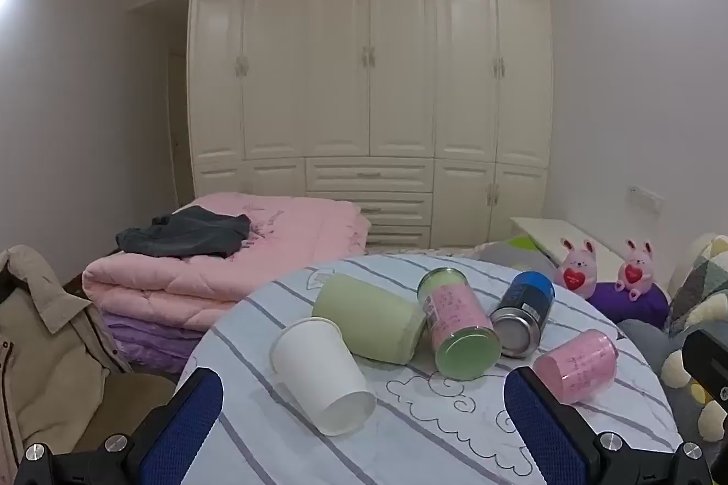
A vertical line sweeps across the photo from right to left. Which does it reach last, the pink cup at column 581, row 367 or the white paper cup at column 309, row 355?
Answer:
The white paper cup
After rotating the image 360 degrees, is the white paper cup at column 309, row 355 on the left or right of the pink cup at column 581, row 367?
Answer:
Left
